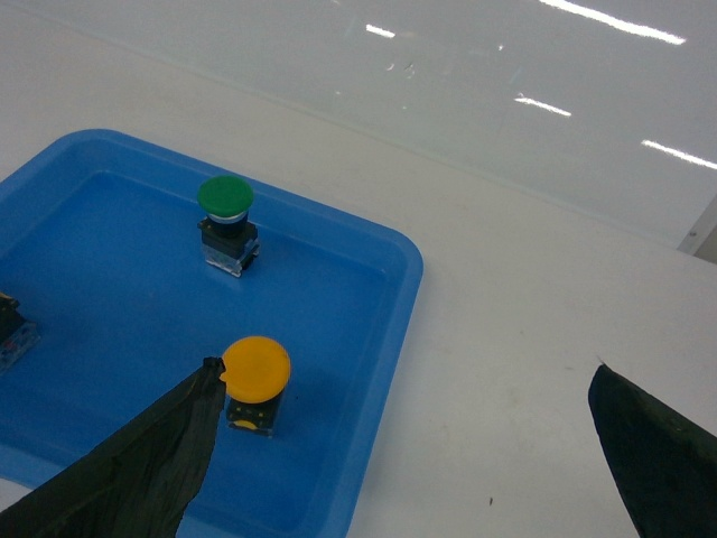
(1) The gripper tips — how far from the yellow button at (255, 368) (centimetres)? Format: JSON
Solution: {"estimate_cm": 15.4}
